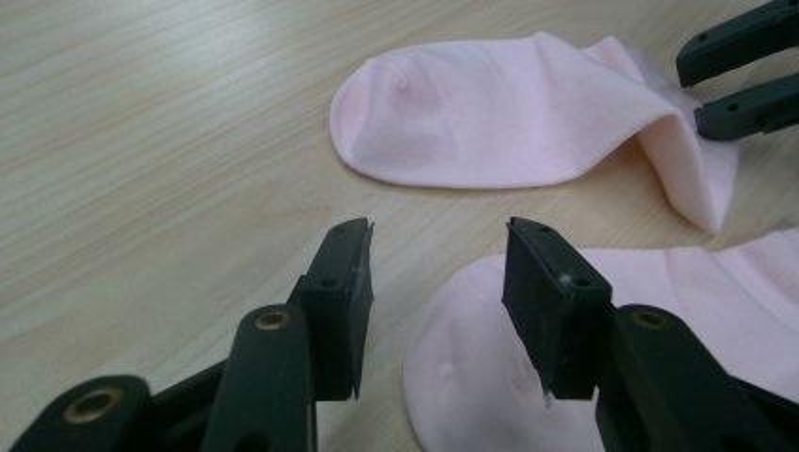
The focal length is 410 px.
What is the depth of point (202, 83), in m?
0.17
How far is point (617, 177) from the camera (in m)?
0.17
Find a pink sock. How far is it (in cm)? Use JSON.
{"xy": [470, 113], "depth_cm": 17.1}
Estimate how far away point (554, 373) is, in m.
0.07
